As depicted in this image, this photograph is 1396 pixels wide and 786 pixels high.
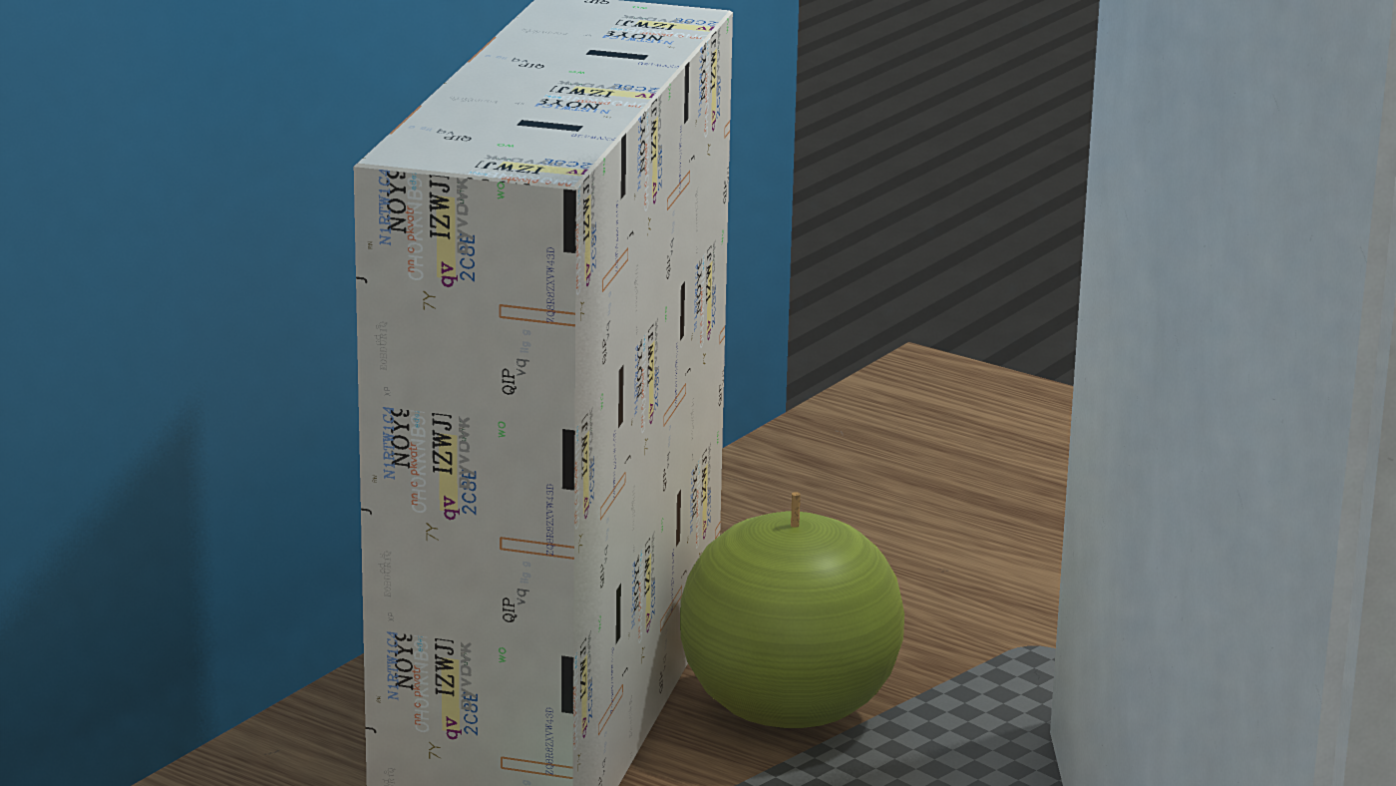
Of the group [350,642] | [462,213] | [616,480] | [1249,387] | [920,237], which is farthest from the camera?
[920,237]

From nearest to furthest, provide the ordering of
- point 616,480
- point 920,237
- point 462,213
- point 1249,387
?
point 1249,387, point 462,213, point 616,480, point 920,237

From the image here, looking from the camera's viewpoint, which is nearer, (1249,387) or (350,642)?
(1249,387)

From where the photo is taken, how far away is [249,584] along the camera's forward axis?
109.8 centimetres

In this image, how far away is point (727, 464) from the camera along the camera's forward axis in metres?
1.19

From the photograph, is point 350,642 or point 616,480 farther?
point 350,642

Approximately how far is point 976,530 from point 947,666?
0.332 ft

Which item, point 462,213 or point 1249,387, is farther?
point 462,213

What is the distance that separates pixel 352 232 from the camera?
3.606 feet

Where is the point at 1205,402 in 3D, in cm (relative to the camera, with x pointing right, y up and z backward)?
(11.2, -0.2, -75.3)

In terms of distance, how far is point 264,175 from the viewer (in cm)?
105.6

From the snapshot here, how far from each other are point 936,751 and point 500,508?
176mm

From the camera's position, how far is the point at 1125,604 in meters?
0.87

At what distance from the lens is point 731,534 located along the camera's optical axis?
99.8 centimetres

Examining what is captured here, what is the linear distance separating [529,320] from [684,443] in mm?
142

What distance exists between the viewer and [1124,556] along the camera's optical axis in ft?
2.85

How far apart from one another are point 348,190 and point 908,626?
22.7 cm

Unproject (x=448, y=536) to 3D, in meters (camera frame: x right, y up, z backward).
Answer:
(-0.066, -0.038, -0.901)

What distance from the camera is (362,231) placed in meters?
0.87

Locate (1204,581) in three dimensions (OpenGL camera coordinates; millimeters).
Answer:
(112, -42, -752)

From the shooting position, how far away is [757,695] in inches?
38.66

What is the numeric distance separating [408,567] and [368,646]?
0.03m

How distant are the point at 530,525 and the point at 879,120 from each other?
2.80 meters
